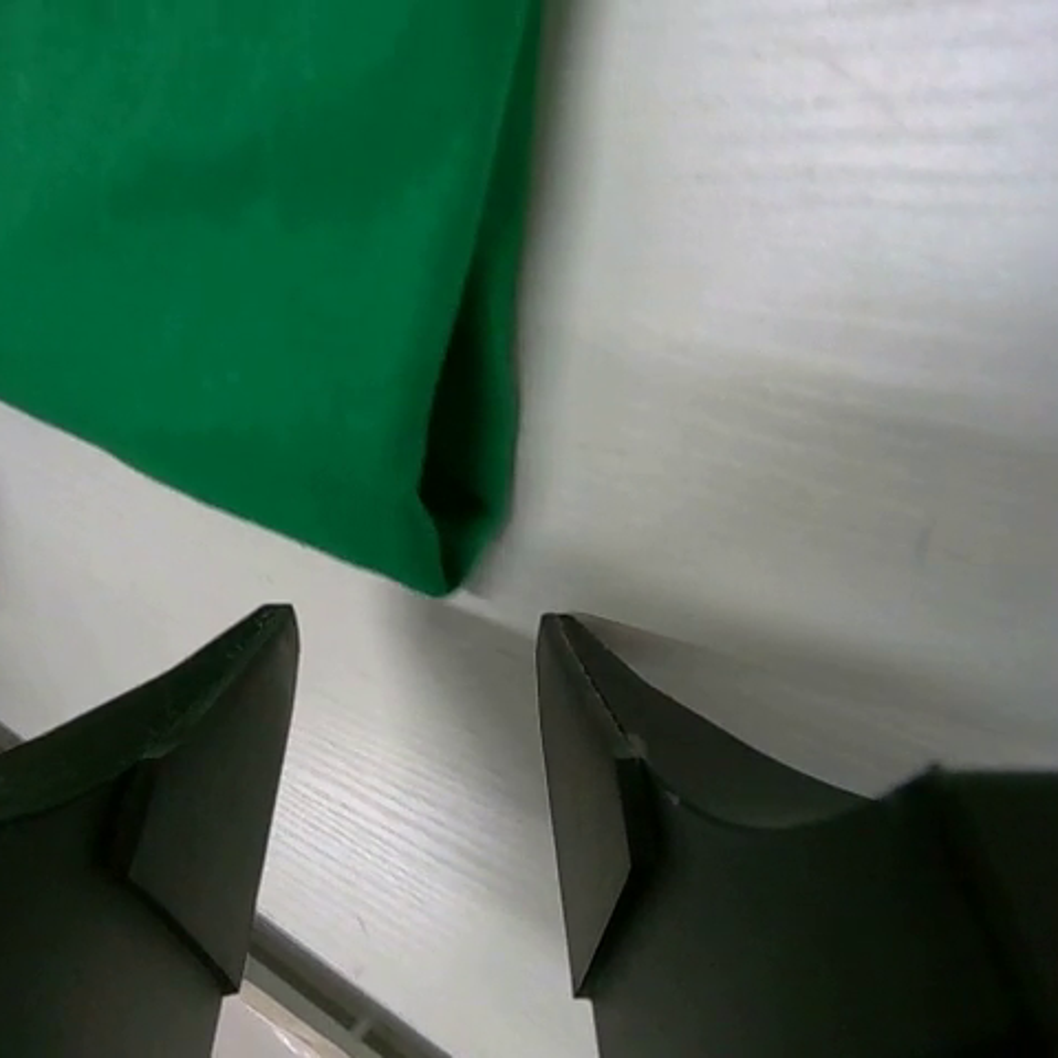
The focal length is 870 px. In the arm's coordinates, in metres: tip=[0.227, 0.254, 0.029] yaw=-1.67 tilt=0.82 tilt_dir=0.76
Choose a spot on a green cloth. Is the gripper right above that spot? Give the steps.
Green cloth: pixel (210, 232)
Spot straight below the gripper: (471, 606)
Offset right in the image: about -0.049 m
Offset up in the image: about 0.065 m
Image right, in the arm's axes = (cos(yaw), sin(yaw)) = (cos(-1.67), sin(-1.67)) = (-0.099, -0.995)
Image up, in the arm's axes = (-sin(yaw), cos(yaw)) = (0.995, -0.099)
Move = offset right * image right + offset up * image up = -0.049 * (-0.099, -0.995) + 0.065 * (0.995, -0.099) = (0.070, 0.042) m
New position = tip + move = (0.227, 0.254) + (0.070, 0.042) = (0.297, 0.296) m
Distance to move = sqrt(0.070^2 + 0.042^2) = 0.082 m
Lined up (within 0.02 m)? 0.082 >= 0.02, so no
